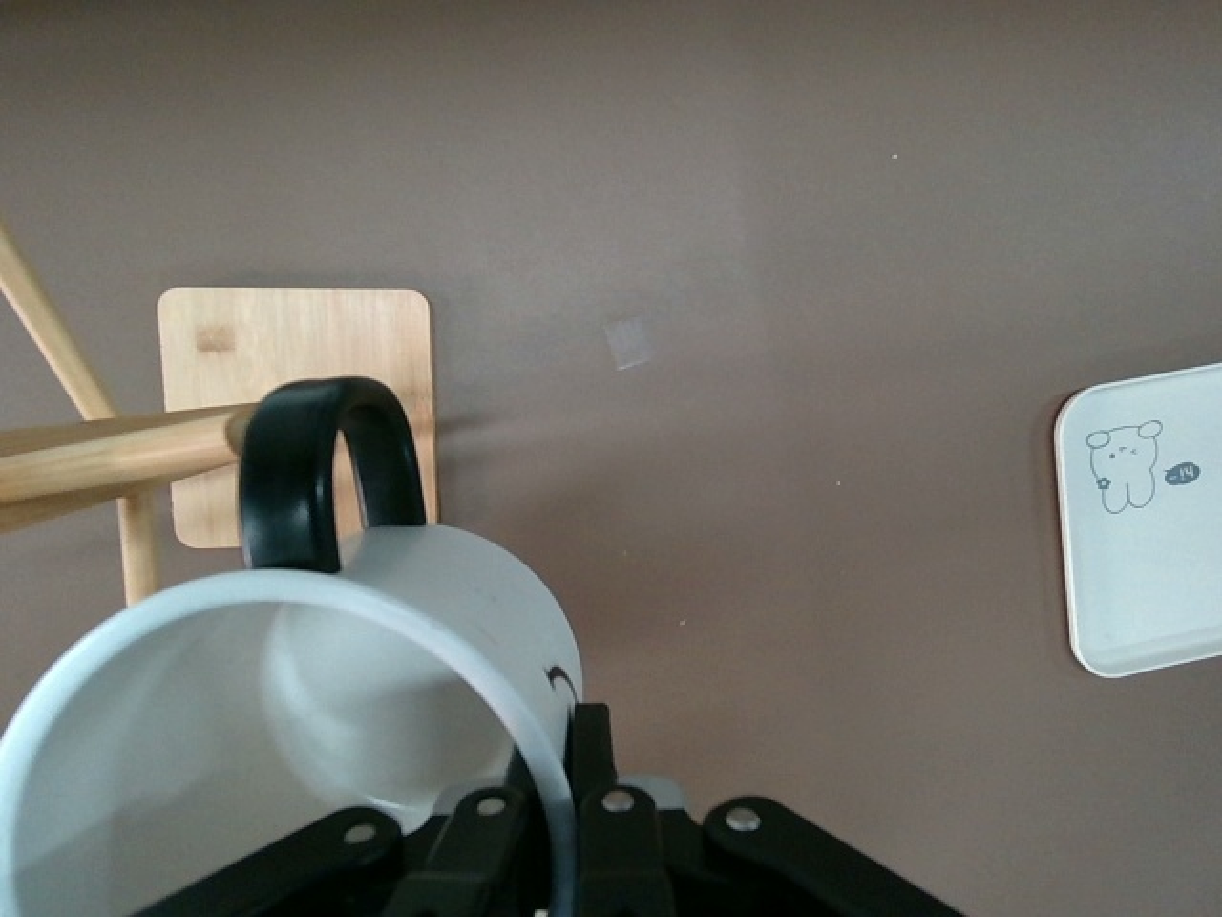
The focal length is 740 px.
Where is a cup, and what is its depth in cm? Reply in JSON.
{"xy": [264, 698], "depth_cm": 18.7}
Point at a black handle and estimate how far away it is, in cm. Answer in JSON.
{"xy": [287, 501], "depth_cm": 13.1}
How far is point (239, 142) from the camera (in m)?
0.44
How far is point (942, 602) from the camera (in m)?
0.53
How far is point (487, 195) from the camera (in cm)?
46.1
